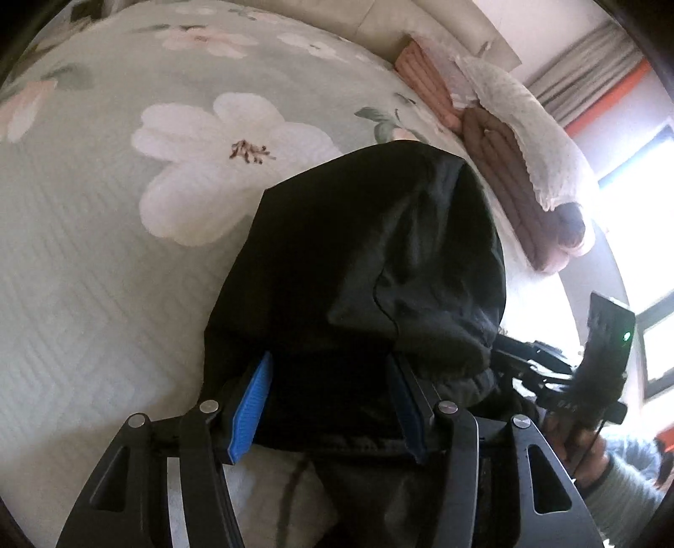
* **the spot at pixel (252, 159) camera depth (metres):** 0.17
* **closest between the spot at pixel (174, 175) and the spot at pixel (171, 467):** spot at pixel (171, 467)
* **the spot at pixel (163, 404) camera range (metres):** 0.09
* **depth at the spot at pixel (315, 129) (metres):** 0.24
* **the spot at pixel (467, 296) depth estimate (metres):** 0.13
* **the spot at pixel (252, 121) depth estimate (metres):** 0.19
